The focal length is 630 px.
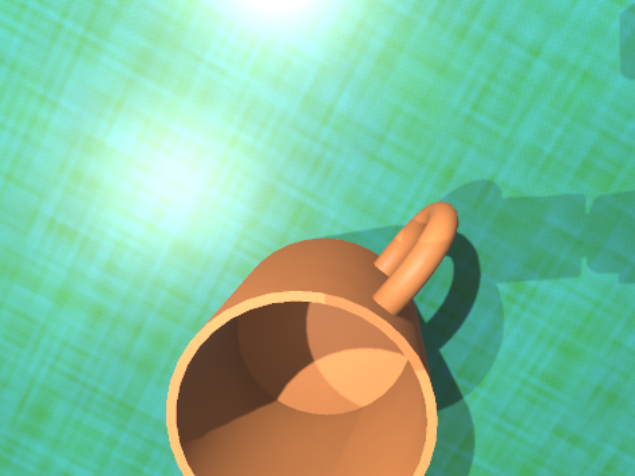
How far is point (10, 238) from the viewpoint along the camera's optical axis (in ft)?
0.921

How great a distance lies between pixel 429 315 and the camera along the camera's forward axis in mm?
269

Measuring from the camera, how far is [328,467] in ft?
0.763

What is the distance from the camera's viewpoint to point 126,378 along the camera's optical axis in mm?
287

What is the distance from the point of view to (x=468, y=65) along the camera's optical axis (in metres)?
0.250

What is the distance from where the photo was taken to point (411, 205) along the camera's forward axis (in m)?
0.262

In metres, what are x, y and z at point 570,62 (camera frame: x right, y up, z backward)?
(0.101, 0.070, -0.246)

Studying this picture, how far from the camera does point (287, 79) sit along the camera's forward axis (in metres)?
0.258

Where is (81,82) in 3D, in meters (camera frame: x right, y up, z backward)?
(-0.097, 0.064, -0.266)

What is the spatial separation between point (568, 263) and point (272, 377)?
0.137m

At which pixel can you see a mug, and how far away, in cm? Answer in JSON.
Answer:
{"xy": [314, 388], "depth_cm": 27.5}

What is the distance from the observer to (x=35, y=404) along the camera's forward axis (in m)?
0.294

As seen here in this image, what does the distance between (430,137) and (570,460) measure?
15.7cm

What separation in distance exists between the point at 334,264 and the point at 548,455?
5.64 inches

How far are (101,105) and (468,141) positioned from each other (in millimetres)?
152
